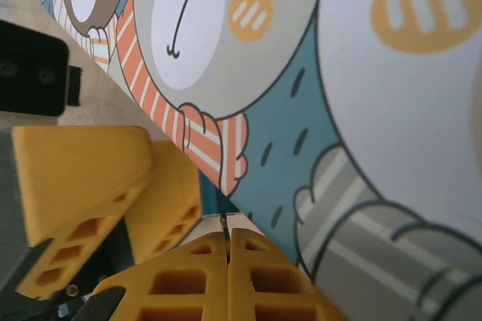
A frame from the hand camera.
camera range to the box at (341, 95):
2.0 inches
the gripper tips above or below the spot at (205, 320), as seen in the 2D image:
above
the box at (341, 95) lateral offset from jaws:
0.7 inches to the right
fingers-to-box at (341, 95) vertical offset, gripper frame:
2.1 inches up
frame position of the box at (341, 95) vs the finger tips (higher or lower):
higher
